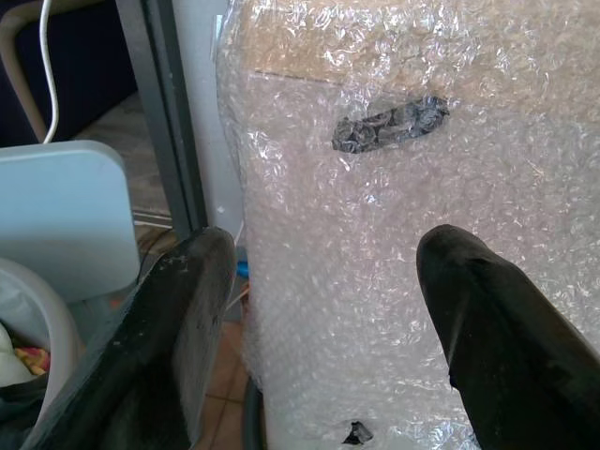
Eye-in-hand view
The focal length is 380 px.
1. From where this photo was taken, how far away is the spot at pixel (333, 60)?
About 0.166 m.
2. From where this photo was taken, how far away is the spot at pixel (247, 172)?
About 0.227 m.
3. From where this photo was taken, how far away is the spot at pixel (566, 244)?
About 0.176 m.
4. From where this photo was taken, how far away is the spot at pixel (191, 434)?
About 0.070 m.
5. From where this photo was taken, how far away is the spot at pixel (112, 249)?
About 0.417 m.
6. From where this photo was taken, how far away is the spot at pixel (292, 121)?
About 0.187 m.
